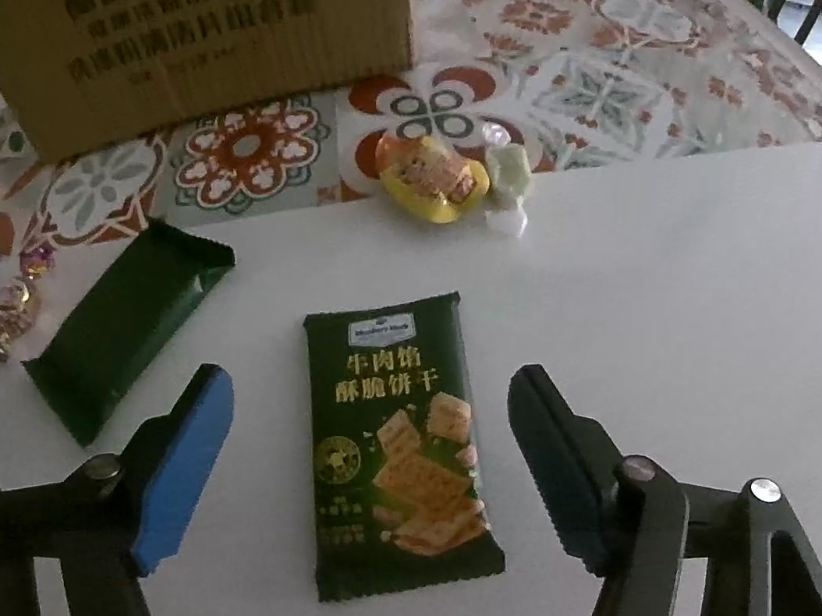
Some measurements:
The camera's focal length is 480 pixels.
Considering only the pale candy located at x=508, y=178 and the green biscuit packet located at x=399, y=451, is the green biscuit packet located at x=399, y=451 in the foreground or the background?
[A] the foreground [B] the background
[A]

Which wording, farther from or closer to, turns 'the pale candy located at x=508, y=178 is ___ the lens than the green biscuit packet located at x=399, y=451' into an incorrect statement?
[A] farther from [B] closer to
[B]

